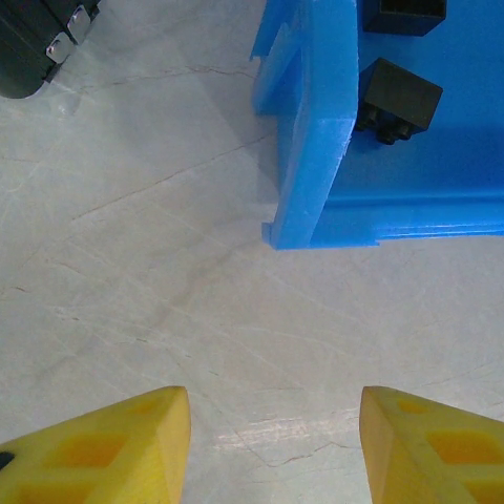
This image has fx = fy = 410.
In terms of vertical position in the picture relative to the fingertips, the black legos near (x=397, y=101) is further up.
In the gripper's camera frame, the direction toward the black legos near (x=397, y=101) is up.
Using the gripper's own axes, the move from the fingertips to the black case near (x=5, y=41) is 8.5cm left, 7.6cm up and 7.8cm forward.
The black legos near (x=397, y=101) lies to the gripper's right.
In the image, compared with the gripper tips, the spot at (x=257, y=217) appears higher.
